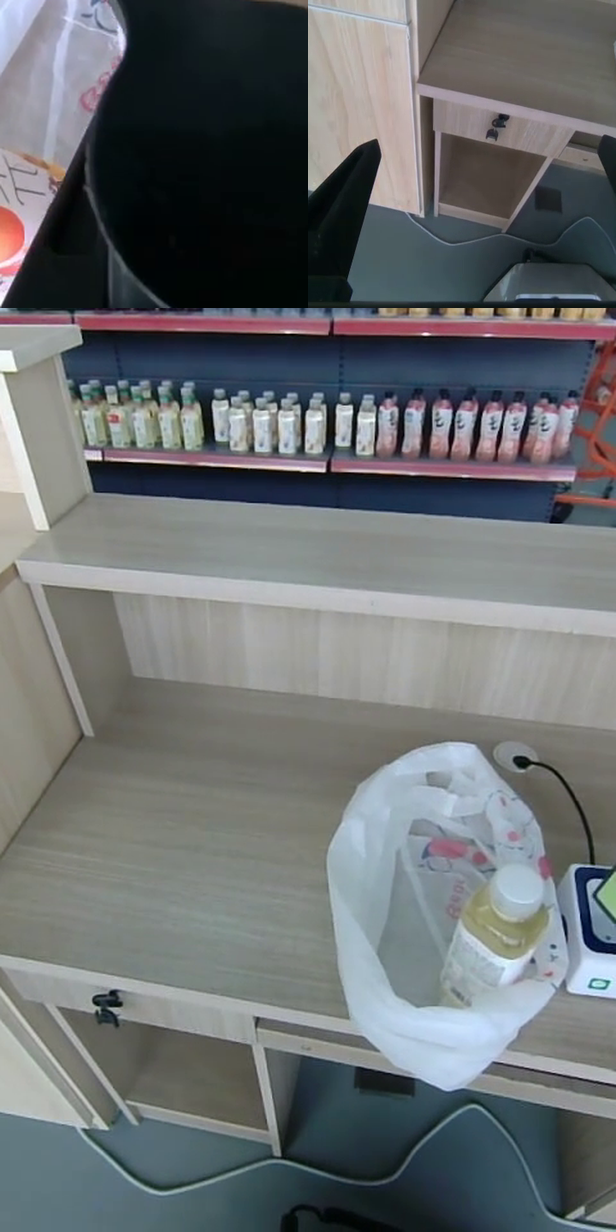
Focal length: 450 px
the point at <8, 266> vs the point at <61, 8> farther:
point at <61, 8>
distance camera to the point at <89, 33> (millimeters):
313
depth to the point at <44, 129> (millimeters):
331
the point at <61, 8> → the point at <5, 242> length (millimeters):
187
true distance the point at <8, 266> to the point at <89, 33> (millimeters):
170
